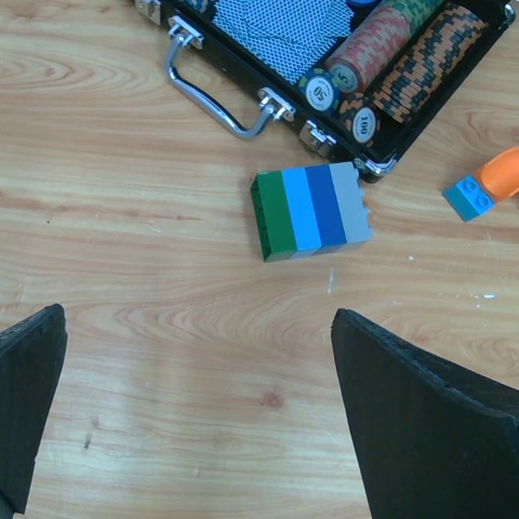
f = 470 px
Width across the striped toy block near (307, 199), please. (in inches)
3.2 in wide.

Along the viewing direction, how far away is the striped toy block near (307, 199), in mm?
353 mm.

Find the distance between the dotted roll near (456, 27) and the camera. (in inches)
It's about 15.1 in away.

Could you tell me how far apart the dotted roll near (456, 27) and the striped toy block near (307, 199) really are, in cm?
Just about 19.9 cm.

